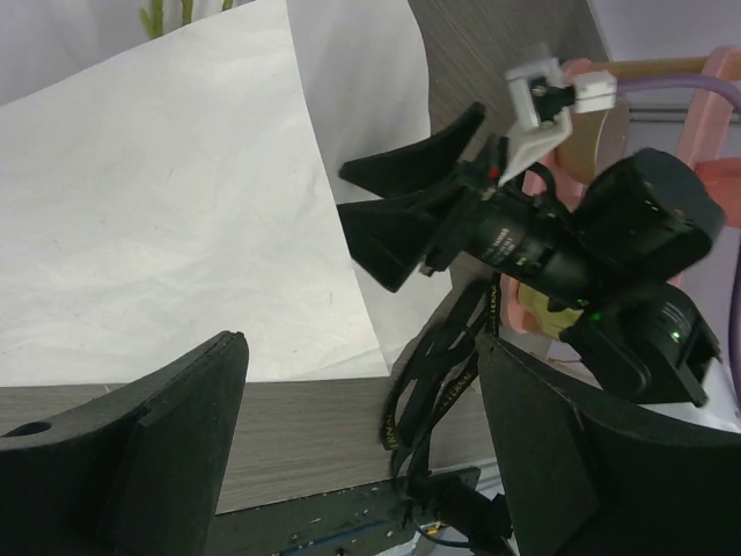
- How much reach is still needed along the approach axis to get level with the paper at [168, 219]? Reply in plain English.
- The approach-axis offset between the TCP and the paper at [168, 219] is 133 mm.
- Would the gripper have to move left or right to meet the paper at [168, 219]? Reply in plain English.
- From the hand's current position, the paper at [168, 219] is to the left.
